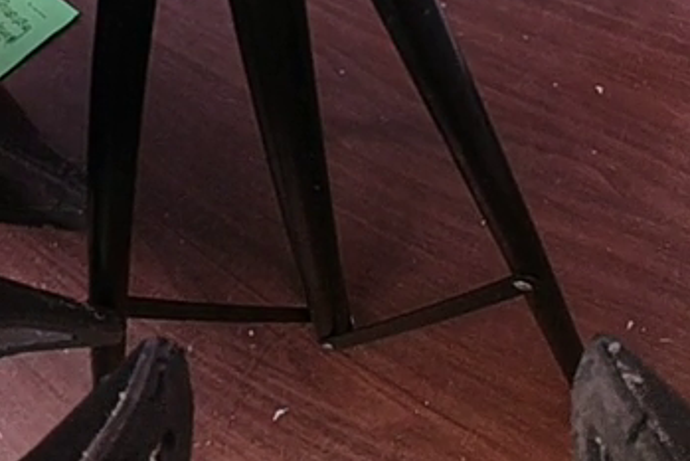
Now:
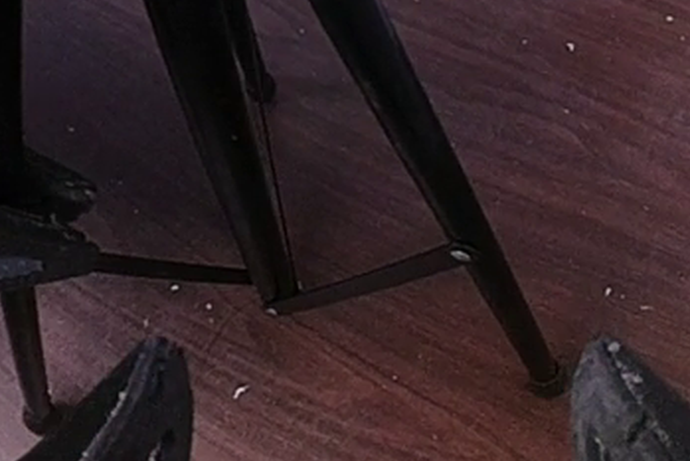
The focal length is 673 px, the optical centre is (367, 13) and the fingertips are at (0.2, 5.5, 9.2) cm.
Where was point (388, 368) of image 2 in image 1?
[420, 394]
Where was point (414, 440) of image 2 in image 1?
out of view
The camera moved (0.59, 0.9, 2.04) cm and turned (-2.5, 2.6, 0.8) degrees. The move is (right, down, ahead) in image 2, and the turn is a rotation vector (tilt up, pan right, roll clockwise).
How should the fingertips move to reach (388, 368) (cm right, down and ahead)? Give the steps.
In image 1: (420, 394)
Lens distortion: too large to triangulate
Depth ≈ 29.7 cm
Right of the camera ≈ 1.0 cm
Down from the camera ≈ 17.3 cm
Offset = (right, down, depth) - fingertips = (1.0, 17.3, 29.7) - (0.2, 5.5, 9.2) = (0.8, 11.8, 20.5) cm
If I closed now, would that point be between the fingertips? no
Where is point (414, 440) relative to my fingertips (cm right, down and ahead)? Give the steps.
In image 1: out of view, so can't triangulate
Depth ≈ 27.2 cm
Right of the camera ≈ 2.2 cm
Down from the camera ≈ 20.1 cm
Offset = (right, down, depth) - fingertips = (2.2, 20.1, 27.2) - (0.2, 5.5, 9.2) = (2.0, 14.6, 18.0) cm
If I closed now, would that point be between the fingertips? no
